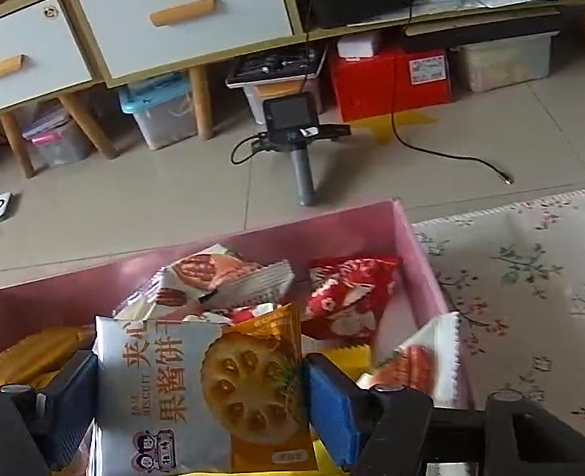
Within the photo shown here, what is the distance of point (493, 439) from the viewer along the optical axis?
0.078 meters

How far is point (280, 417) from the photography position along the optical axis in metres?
0.126

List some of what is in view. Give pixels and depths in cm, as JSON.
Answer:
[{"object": "red wrapper", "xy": [348, 295], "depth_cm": 25.5}, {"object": "pink box", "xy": [343, 234], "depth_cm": 29.7}, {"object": "orange-brown packet", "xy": [25, 361], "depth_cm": 25.3}]

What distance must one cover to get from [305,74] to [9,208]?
2.327 feet

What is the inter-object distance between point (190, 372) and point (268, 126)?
0.769 meters

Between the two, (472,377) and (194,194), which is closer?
(472,377)

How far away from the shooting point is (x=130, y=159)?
113.2cm

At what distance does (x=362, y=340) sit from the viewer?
253 mm

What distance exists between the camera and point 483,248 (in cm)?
31.1

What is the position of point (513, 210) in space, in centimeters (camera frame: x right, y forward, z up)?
(14.2, 32.7, 1.7)

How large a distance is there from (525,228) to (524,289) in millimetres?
49

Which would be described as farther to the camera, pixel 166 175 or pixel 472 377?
pixel 166 175

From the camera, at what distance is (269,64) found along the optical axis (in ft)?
3.280

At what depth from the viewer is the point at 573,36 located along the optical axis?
3.670 ft

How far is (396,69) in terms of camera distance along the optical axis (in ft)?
3.233

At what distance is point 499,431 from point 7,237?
112.6 cm

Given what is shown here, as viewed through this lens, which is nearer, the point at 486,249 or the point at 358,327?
the point at 358,327

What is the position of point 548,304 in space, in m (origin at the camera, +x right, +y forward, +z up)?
(0.141, 0.272, -0.035)
